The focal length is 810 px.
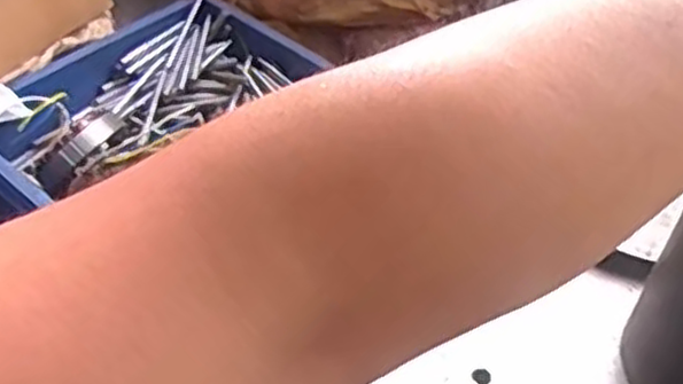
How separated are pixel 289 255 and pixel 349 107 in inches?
1.57

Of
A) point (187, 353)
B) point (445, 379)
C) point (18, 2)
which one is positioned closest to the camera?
point (187, 353)

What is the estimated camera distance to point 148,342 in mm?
191

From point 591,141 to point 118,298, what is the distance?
128 millimetres

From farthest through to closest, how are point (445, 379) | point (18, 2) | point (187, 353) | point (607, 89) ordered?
point (18, 2) > point (445, 379) > point (607, 89) > point (187, 353)

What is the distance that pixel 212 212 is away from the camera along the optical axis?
20.0cm

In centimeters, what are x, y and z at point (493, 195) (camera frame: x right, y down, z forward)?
(3.9, 0.1, 20.7)

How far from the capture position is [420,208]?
8.04 inches

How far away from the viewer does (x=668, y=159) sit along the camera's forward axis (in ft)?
0.784

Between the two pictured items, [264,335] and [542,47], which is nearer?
[264,335]

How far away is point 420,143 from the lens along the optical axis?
205 mm

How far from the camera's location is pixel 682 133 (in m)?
0.235

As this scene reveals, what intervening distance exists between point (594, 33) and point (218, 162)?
0.374ft

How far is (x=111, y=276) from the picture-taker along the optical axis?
19.3 cm

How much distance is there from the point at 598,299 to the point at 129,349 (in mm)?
520

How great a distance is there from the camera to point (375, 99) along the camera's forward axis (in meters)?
0.207

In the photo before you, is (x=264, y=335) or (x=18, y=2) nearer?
(x=264, y=335)

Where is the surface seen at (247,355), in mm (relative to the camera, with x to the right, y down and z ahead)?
(-22, 39, 200)

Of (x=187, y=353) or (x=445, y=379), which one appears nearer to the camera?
(x=187, y=353)

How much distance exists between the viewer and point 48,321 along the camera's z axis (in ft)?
0.612

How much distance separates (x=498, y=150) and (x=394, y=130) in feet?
0.091

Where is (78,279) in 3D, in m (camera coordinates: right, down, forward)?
(-0.060, 0.019, 0.191)

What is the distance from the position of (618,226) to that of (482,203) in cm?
6.7
